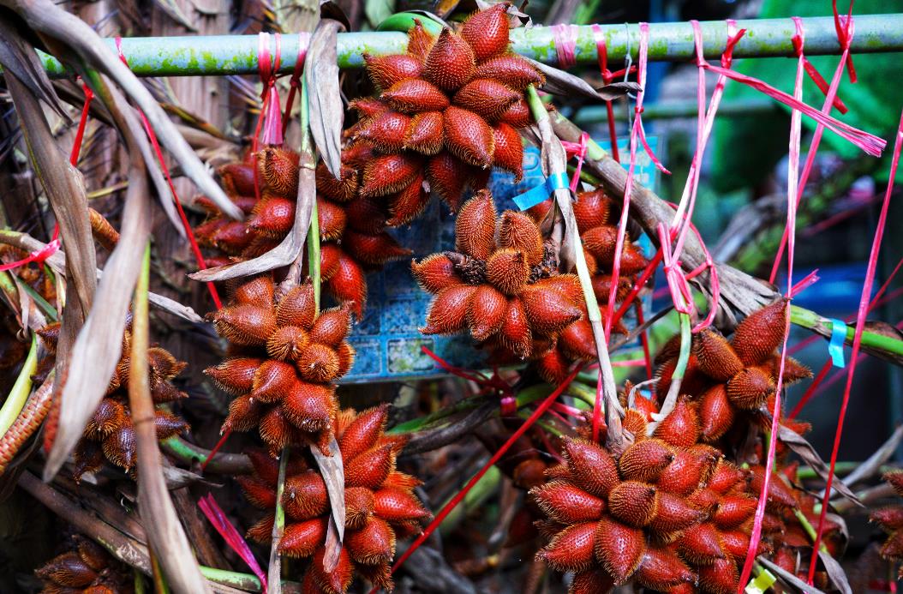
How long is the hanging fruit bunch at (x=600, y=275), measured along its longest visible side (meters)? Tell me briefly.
Looks like 0.175 m.
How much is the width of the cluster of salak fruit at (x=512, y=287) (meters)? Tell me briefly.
Close to 0.144 m.
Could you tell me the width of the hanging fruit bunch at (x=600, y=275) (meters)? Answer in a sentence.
That'd be about 0.115 m.
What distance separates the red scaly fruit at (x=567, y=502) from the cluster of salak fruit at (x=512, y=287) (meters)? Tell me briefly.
Estimated: 0.176 m.
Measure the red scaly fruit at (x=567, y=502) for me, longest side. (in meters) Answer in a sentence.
My estimate is 0.060 m.
